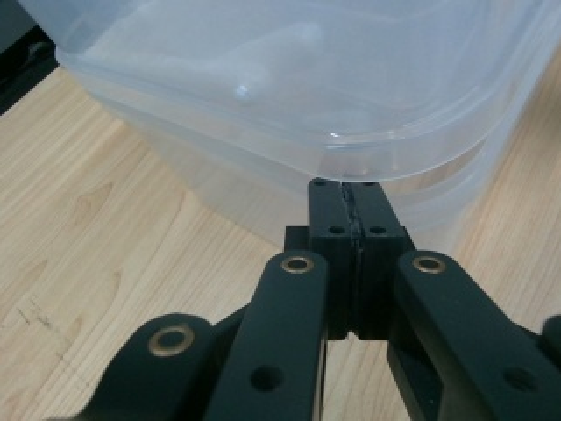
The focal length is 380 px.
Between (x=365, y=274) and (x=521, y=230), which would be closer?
(x=365, y=274)

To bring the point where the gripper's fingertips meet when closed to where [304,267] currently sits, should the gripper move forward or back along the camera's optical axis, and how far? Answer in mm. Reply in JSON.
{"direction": "back", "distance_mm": 32}

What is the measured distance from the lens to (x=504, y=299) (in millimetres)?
173

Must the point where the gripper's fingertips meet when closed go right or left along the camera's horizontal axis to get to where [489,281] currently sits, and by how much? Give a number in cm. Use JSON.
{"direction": "right", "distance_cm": 8.4}

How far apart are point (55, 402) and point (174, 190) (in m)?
0.139

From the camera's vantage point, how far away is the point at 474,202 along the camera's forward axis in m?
0.202

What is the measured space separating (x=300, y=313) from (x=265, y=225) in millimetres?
157

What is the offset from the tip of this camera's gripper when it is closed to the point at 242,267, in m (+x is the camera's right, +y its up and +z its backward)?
(-0.041, -0.031, -0.113)

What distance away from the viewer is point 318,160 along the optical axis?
129 mm

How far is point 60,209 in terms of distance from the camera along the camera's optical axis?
0.293m

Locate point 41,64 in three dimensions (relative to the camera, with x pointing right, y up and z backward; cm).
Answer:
(-105.7, 65.1, -178.1)

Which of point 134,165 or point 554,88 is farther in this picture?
point 134,165

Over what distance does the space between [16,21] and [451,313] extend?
1764 mm

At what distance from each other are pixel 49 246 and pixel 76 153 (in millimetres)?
84

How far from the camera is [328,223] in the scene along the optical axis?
0.294ft

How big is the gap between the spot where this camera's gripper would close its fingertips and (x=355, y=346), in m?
0.099

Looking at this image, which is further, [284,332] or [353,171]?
[353,171]

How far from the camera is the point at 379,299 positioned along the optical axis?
8.5 centimetres

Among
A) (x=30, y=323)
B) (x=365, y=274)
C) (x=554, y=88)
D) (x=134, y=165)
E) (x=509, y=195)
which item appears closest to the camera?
(x=365, y=274)

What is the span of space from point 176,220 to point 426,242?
158 millimetres

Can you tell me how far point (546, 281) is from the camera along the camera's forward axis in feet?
0.562

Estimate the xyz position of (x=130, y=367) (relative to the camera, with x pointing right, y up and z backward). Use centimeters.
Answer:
(-2.1, -2.2, -5.5)

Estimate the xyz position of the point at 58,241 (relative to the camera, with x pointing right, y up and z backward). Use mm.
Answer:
(-153, -21, -277)

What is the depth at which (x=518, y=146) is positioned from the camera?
21.1cm

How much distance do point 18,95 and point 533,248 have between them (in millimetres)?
2003

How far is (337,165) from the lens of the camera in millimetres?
126

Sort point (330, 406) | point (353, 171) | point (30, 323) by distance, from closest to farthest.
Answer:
point (353, 171) < point (330, 406) < point (30, 323)
